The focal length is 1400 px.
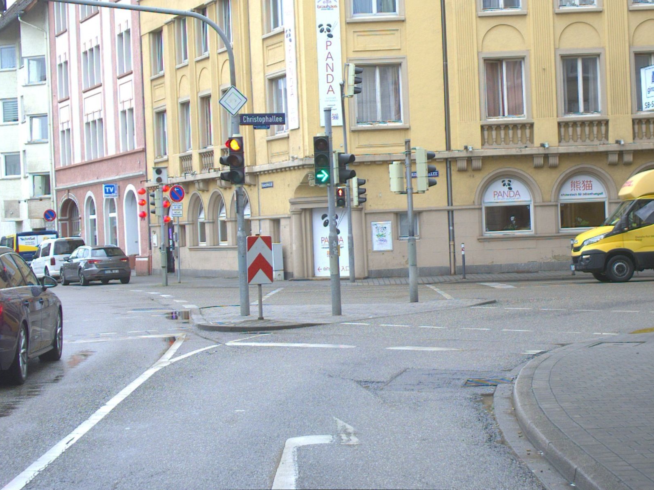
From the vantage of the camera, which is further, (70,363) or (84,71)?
(84,71)

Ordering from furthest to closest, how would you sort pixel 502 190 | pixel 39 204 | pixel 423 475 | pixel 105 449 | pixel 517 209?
pixel 39 204 → pixel 517 209 → pixel 502 190 → pixel 105 449 → pixel 423 475

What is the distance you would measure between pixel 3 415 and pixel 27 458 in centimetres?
236

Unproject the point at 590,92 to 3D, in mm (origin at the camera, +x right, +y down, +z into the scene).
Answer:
(9059, -5233, 48151)

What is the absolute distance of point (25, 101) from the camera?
259 ft

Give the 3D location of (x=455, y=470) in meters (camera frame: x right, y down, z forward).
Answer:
(0.80, 1.41, 8.79)

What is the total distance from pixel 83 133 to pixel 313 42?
28.7 meters

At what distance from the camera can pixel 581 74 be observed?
158ft

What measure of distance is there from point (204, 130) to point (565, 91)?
1484 cm

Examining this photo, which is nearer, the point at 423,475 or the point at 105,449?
the point at 423,475

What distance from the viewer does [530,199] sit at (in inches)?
1700

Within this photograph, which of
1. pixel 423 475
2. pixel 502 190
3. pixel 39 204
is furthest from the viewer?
pixel 39 204

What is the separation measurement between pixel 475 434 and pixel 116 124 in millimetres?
55147

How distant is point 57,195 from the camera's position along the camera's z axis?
72.7 m

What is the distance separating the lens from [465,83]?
140 ft

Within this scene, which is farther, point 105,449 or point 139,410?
point 139,410

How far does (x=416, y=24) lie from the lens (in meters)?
42.8

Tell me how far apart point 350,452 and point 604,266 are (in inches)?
1028

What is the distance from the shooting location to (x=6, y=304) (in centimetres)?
1354

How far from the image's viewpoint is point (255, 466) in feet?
29.3

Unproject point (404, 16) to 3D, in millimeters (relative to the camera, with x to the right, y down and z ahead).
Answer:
(2350, -6927, 42713)

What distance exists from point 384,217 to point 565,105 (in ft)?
21.1

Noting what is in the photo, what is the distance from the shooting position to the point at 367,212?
141ft
